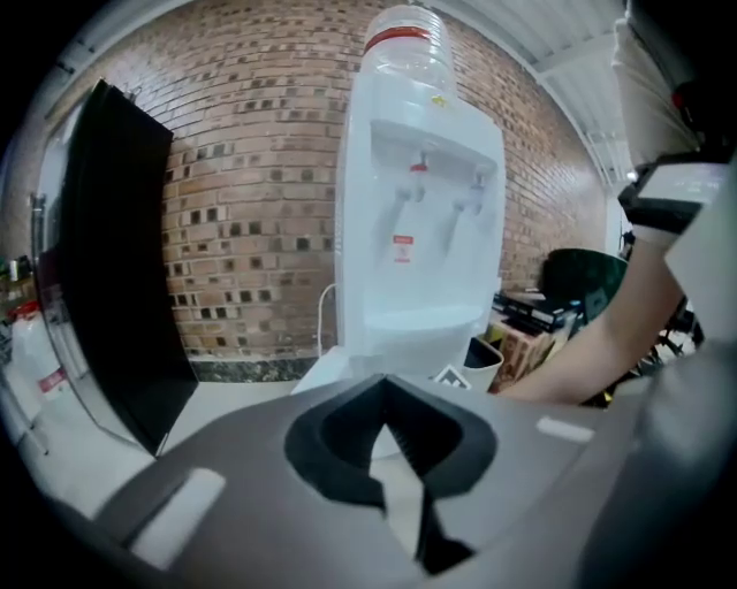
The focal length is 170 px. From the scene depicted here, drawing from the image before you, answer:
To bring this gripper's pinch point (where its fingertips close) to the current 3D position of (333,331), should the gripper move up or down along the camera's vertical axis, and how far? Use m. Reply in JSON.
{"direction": "down", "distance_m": 0.108}

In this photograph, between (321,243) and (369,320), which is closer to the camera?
(369,320)

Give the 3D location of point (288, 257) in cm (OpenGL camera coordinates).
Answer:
(-30.7, 12.2, -55.8)

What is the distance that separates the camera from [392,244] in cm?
25.5

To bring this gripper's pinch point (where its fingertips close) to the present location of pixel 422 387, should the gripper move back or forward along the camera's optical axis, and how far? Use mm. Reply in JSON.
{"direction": "back", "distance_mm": 19}

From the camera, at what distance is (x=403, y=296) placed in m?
0.282

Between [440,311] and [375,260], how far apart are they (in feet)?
0.492

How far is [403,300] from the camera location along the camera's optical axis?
11.17 inches

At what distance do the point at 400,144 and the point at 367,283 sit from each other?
7.92 inches

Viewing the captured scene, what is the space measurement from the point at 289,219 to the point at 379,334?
0.513 m

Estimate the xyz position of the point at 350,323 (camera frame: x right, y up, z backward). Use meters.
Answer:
(-0.038, -0.046, -0.246)

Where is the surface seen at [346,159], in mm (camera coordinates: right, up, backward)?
(-40, 171, -189)

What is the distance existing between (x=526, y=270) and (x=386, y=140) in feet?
4.242

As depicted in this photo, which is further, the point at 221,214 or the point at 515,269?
the point at 515,269

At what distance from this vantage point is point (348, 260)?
0.223 meters

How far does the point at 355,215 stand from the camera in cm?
21.0

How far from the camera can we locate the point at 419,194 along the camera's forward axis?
242mm

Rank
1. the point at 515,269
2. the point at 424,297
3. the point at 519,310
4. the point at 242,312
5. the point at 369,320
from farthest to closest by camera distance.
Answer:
1. the point at 515,269
2. the point at 519,310
3. the point at 242,312
4. the point at 424,297
5. the point at 369,320

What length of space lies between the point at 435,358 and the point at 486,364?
36.5cm

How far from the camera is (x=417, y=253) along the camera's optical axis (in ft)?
0.894

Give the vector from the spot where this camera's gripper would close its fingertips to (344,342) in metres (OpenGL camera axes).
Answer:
(-0.057, -0.023, -0.145)

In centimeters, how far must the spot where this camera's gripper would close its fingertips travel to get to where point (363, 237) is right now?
17.2

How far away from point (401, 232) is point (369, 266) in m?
0.074

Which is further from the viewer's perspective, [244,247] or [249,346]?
[249,346]

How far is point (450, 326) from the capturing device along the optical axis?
0.253 meters

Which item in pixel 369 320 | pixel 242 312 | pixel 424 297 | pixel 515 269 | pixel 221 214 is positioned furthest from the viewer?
pixel 515 269

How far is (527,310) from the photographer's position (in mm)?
589
